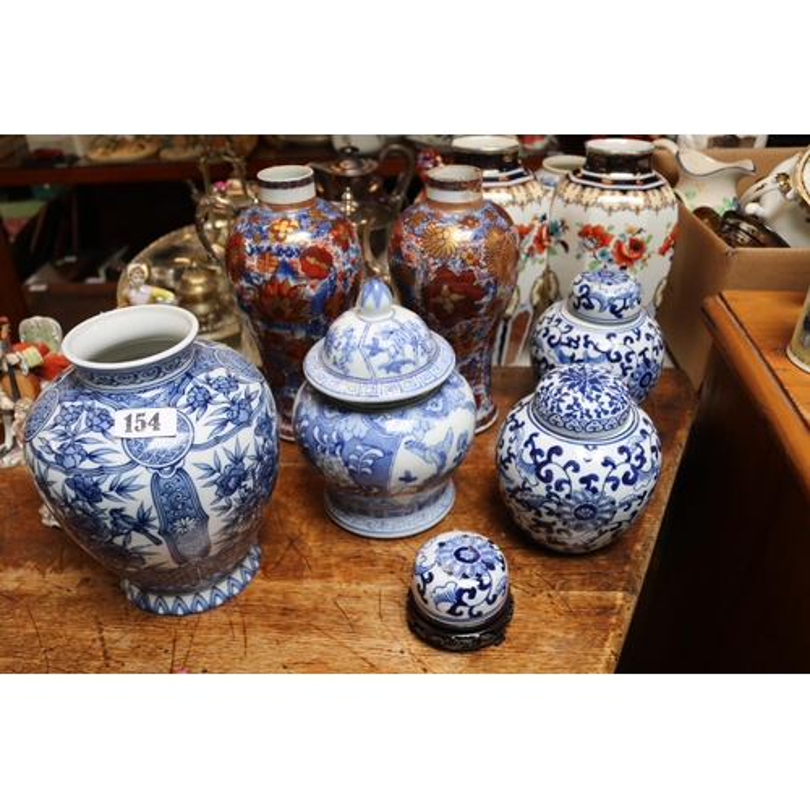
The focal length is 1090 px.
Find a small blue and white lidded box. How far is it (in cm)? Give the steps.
Pixel: (460, 592)
Opposite edges: (457, 530), (460, 652)
Span in pixels = √((460 − 457)² + (652 − 530)²) = 122 px
True span ≈ 9.9 cm
Distance = focal length × true span / span in pixels = 1090 × 9.9 / 122 = 88.5 cm
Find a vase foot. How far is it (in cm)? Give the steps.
Pixel: (200, 593)
Opposite edges: (135, 605), (258, 569)
Span in pixels = √((258 − 135)² + (605 − 569)²) = 128 px
True span ≈ 11.0 cm
Distance = focal length × true span / span in pixels = 1090 × 11.0 / 128 = 93.7 cm
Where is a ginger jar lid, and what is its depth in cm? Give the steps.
Pixel: (378, 352)
Opposite edges: (305, 357), (452, 349)
Span in pixels = √((452 − 305)² + (357 − 349)²) = 147 px
True span ≈ 12.4 cm
Distance = focal length × true span / span in pixels = 1090 × 12.4 / 147 = 91.9 cm
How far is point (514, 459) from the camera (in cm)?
93.9
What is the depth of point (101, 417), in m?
0.82
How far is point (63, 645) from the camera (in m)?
0.91
